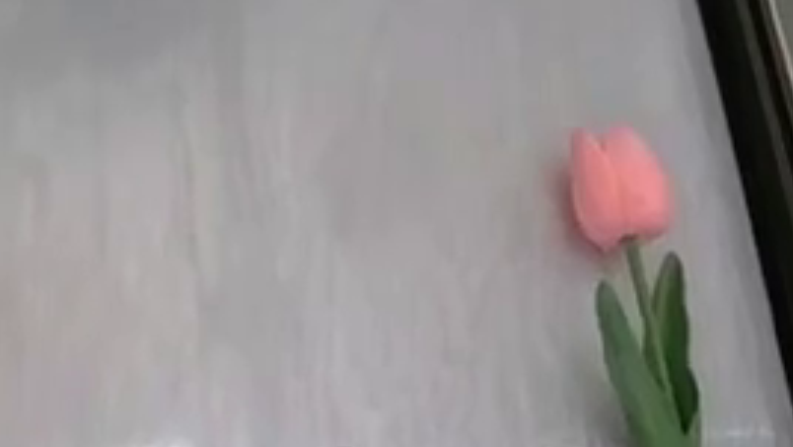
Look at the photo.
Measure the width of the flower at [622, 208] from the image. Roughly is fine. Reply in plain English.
Probably around 36 millimeters.
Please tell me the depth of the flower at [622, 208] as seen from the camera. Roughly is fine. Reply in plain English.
It's about 332 millimeters away.
